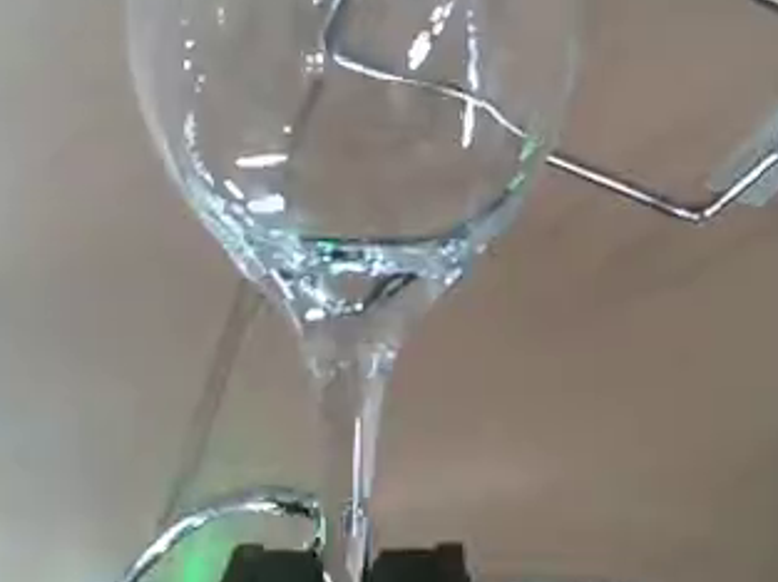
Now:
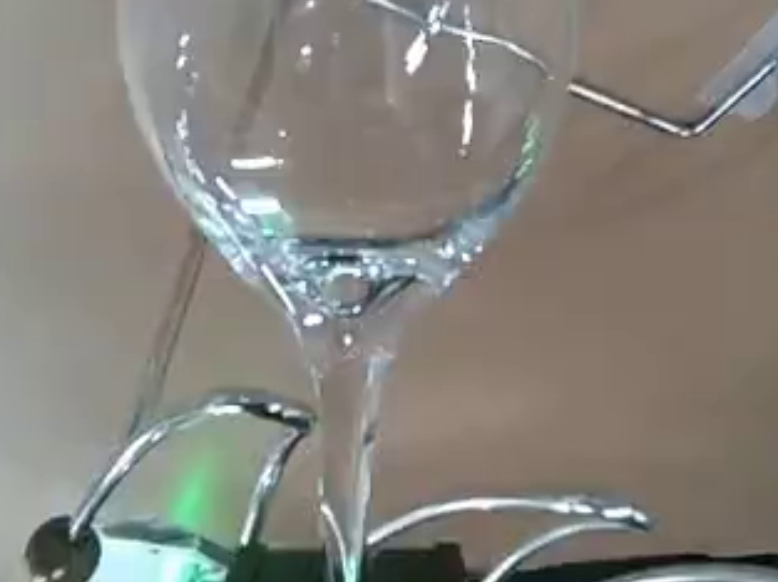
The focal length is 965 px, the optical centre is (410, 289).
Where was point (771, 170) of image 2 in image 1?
[777, 253]
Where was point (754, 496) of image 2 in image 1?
[763, 569]
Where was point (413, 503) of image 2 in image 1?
hidden
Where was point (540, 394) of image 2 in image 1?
[549, 465]
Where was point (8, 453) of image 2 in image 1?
[17, 515]
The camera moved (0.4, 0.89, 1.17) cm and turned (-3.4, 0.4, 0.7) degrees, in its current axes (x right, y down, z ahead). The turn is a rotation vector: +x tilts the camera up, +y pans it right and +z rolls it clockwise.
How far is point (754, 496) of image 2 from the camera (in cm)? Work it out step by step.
Match in image 1: (763, 569)
Lens distortion: small
Without the rotation = (763, 569) rotated by (3.4, -0.4, -0.7) degrees = (753, 503)
Parallax in y = 503 − 496 = 7 px, too small to triangulate
Depth by eye ≈ 77.5 cm
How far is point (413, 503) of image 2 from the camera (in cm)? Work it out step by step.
Match in image 1: hidden, so can't triangulate
Depth by eye ≈ 89.8 cm
